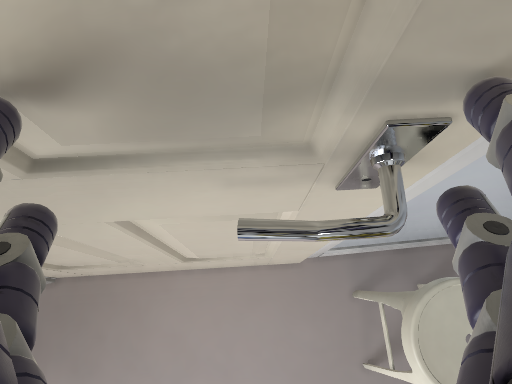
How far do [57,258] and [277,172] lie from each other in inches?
26.38

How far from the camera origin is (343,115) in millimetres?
238

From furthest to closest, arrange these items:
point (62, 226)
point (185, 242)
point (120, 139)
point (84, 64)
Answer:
1. point (185, 242)
2. point (62, 226)
3. point (120, 139)
4. point (84, 64)

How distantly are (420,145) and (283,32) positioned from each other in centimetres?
15.5

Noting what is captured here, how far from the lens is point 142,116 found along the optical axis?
226 millimetres

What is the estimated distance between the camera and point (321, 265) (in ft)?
4.21

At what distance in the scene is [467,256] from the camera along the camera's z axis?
17.3 centimetres

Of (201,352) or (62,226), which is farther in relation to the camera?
(201,352)

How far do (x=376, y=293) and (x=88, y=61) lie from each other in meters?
1.05

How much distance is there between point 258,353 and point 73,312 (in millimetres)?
594

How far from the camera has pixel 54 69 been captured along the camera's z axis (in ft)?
0.58

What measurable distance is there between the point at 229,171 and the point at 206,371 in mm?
1047

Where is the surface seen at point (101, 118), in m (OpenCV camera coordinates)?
(-0.089, -0.042, 0.226)

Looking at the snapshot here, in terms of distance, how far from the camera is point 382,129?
24.8 cm

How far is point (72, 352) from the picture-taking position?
3.946 ft

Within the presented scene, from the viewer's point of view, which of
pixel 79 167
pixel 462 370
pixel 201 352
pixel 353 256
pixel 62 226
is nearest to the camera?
pixel 462 370

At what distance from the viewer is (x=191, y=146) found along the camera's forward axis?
29.3cm

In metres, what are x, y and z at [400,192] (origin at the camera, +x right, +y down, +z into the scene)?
(0.104, 0.000, 0.283)

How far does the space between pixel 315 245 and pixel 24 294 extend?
72.6 centimetres

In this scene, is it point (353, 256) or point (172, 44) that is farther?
point (353, 256)

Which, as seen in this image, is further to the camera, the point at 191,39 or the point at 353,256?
the point at 353,256

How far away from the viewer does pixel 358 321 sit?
1.24 m

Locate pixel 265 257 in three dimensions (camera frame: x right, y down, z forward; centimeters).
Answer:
(2.5, 17.5, 104.8)
